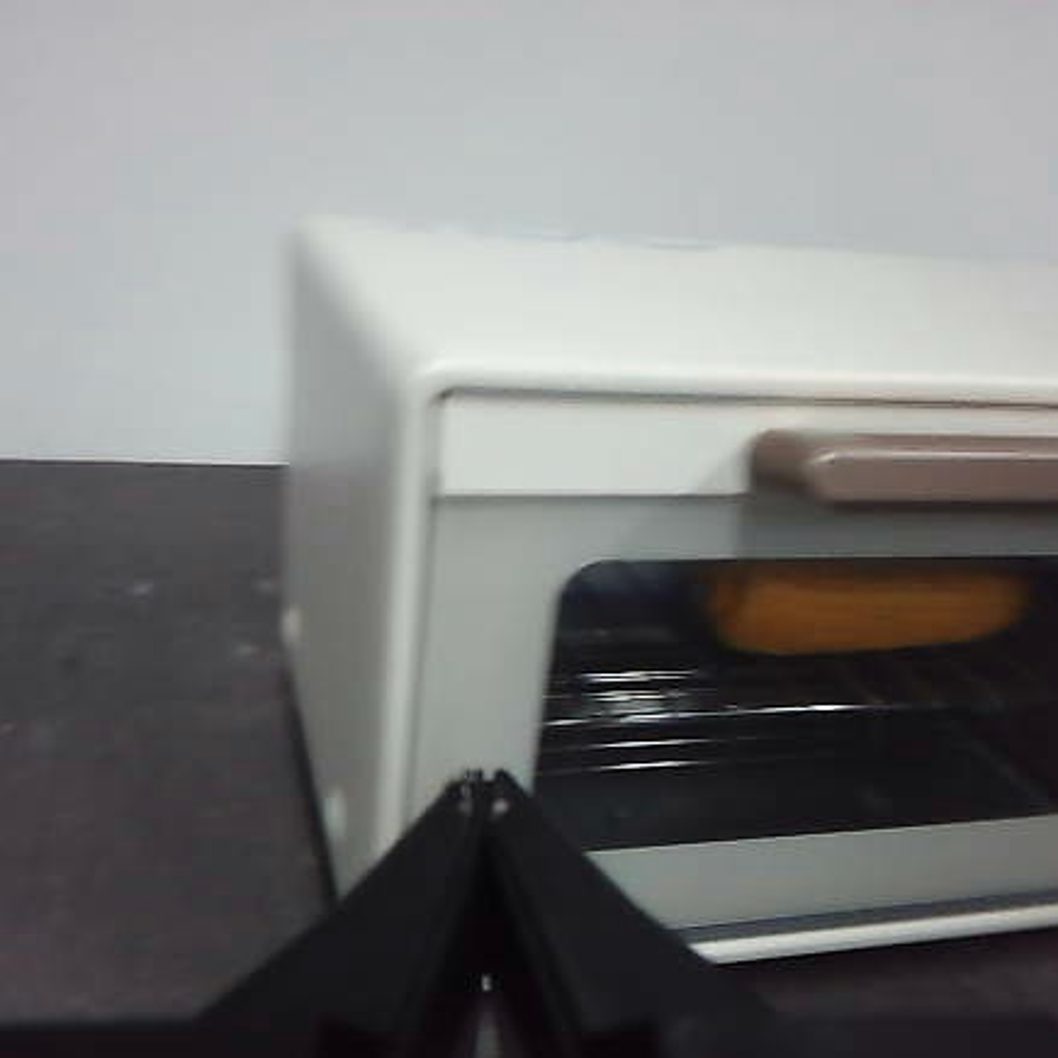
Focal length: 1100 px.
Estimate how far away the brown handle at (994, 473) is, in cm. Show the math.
Real size ≈ 1.6 cm
Opposite edges: (994, 505), (995, 436)
Size in pixels = sqrt((995 - 994)^2 + (505 - 436)^2) = 69 px
Distance from the camera = focal length * real size / size in pixels = 1100 * 1.6 / 69 = 25.5 cm
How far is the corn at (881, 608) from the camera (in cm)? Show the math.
Real size ≈ 11.3 cm
Opposite edges: (706, 613), (1025, 604)
Size in pixels = sqrt((1025 - 706)^2 + (613 - 604)^2) = 319 px
Distance from the camera = focal length * real size / size in pixels = 1100 * 11.3 / 319 = 39.0 cm
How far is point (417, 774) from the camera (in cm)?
27.8
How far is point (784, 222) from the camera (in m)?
0.75
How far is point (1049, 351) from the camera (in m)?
0.30
